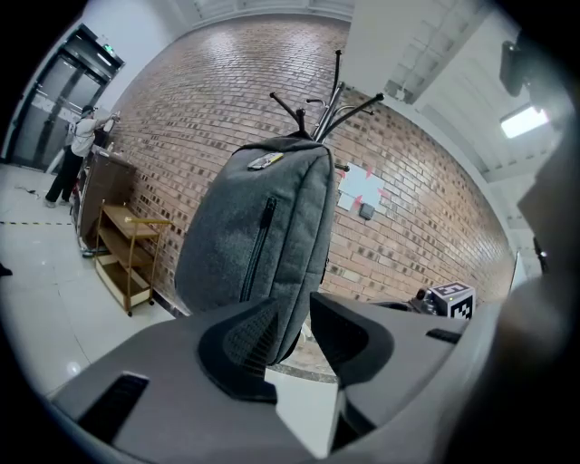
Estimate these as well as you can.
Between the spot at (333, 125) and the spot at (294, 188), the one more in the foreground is the spot at (294, 188).
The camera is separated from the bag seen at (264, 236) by 18.7 cm.
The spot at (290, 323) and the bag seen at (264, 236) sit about 14.2 cm from each other.
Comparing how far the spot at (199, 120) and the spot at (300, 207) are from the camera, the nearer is the spot at (300, 207).
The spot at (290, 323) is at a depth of 18.9 cm.
